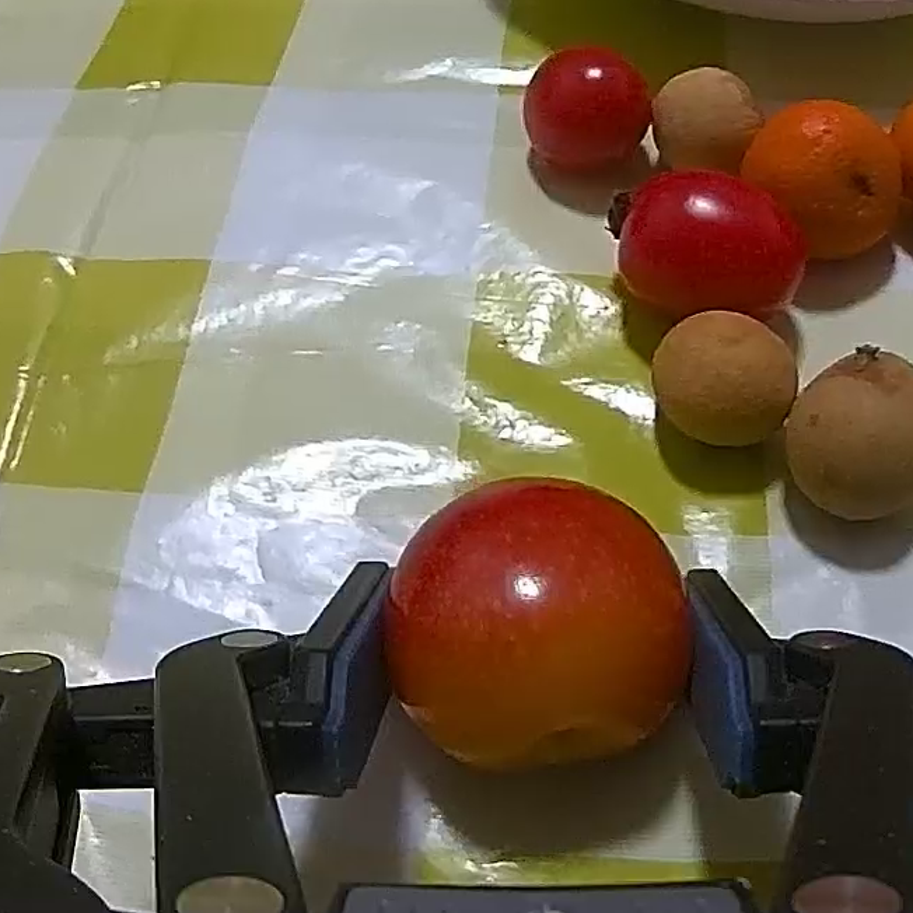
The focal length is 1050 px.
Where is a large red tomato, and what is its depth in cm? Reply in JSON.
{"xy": [535, 621], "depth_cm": 12.2}
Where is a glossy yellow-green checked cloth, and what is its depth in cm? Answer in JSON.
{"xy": [100, 279], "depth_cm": 21.2}
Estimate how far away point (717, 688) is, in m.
0.118
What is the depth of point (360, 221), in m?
0.222
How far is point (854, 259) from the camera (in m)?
0.215
